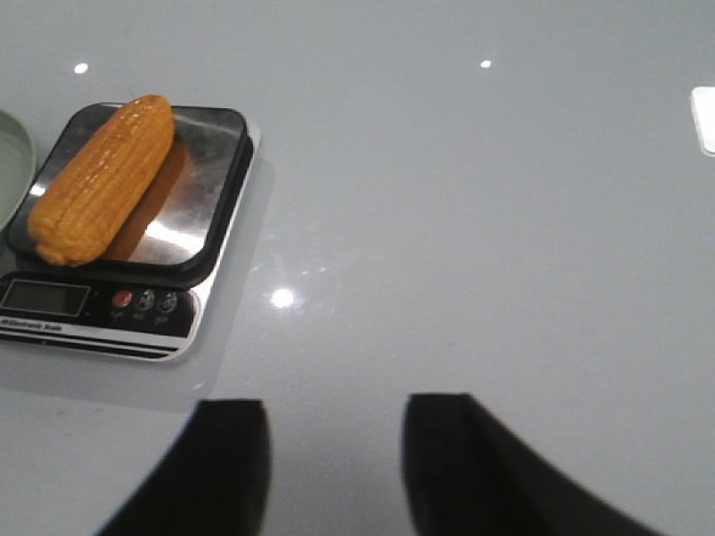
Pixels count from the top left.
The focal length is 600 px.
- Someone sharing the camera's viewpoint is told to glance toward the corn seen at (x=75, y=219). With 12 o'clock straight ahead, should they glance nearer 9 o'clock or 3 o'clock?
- 9 o'clock
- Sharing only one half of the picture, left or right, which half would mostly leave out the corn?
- Right
